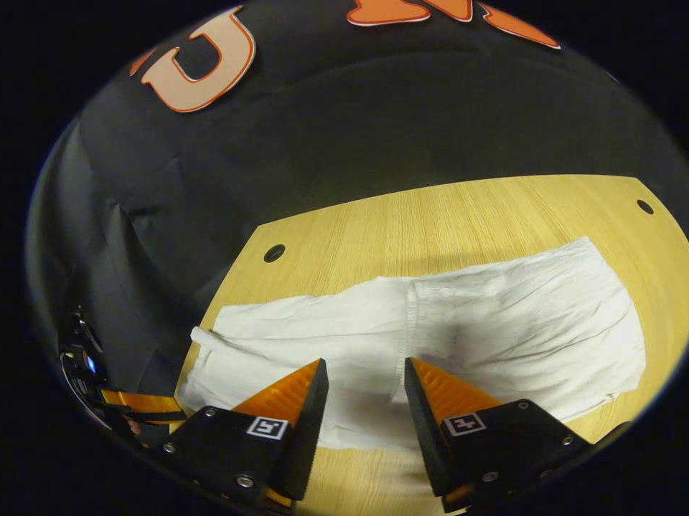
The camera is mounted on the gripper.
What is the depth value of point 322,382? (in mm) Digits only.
129

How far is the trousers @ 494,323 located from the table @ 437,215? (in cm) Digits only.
26.7

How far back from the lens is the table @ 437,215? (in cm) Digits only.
39.6

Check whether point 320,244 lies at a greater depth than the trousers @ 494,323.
yep

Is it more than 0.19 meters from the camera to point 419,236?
yep

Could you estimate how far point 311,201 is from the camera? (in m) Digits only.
0.529

